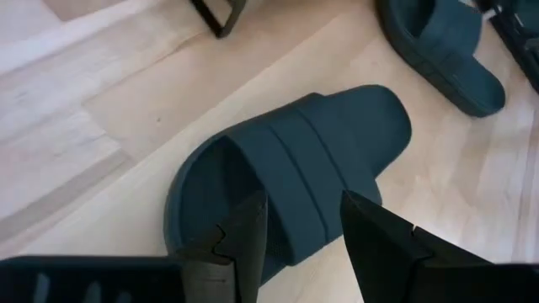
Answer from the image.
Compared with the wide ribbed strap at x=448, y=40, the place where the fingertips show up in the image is lower.
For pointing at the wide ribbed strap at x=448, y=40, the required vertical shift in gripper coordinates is up.
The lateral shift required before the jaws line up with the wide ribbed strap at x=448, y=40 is 8 inches to the right.
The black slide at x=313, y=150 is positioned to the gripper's right.
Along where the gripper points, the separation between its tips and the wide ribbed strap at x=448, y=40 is 10 inches.
